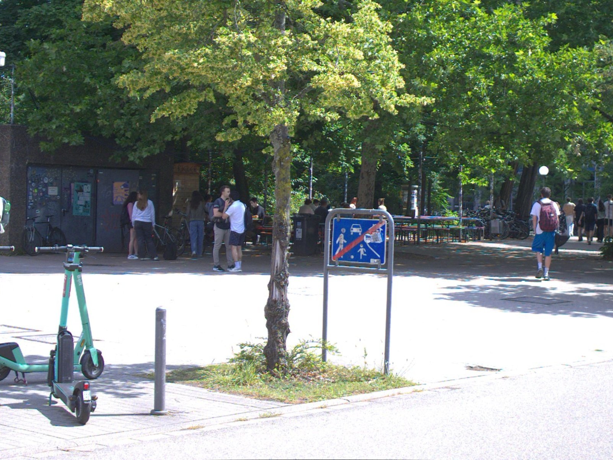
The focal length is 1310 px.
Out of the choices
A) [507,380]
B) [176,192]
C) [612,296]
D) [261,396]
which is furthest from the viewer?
[176,192]

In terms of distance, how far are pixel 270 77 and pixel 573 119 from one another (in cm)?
1705

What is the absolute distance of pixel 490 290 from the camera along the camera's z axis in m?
24.0

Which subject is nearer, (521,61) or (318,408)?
(318,408)

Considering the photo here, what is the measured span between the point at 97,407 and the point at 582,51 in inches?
782

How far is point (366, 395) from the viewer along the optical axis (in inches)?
455

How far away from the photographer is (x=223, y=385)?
38.0 ft

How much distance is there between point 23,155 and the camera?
3228 cm

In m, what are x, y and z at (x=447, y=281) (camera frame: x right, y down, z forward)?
(2.70, 0.97, 25.22)

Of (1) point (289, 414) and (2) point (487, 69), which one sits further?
(2) point (487, 69)

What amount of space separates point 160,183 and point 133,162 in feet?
3.96

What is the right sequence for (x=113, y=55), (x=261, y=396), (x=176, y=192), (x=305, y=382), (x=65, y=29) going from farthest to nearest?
(x=176, y=192)
(x=65, y=29)
(x=113, y=55)
(x=305, y=382)
(x=261, y=396)

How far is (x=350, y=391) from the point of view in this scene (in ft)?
38.2

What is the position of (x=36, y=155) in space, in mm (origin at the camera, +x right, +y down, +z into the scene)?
(-6690, -1826, 32553)

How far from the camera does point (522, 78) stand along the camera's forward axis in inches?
1064

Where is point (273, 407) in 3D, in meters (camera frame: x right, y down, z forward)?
(-0.27, 1.44, 10.73)

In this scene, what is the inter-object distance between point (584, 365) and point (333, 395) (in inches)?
171

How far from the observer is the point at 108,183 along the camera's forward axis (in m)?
34.5

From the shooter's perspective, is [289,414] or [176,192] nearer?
[289,414]

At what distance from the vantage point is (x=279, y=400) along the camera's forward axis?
10922 mm

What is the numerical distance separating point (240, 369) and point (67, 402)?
2.89 meters

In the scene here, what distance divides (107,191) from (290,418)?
24.9 meters

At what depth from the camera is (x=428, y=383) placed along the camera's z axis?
12.4 m
